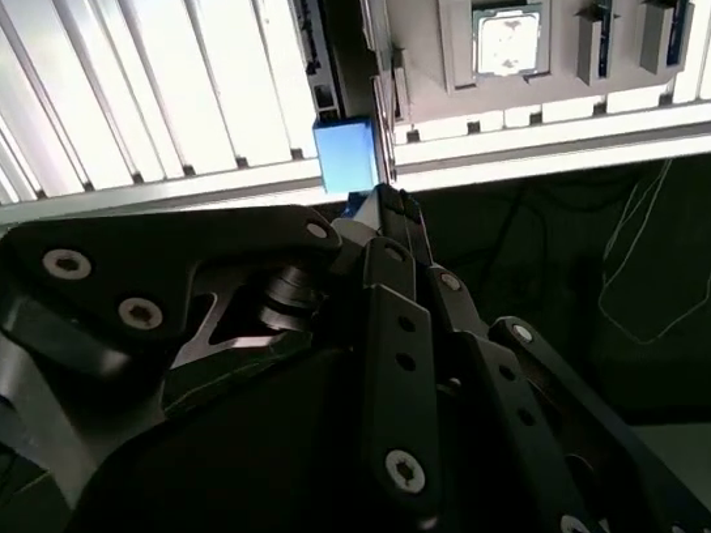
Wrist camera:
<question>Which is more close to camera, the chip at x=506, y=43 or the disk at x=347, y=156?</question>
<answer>the disk</answer>
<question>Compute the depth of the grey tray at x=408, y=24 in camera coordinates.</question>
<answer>29.6 centimeters</answer>
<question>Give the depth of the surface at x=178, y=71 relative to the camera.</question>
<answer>32.6 centimeters</answer>
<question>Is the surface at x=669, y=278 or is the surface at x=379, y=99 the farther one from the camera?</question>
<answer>the surface at x=669, y=278</answer>
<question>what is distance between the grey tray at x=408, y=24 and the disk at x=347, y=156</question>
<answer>15.5 centimeters</answer>
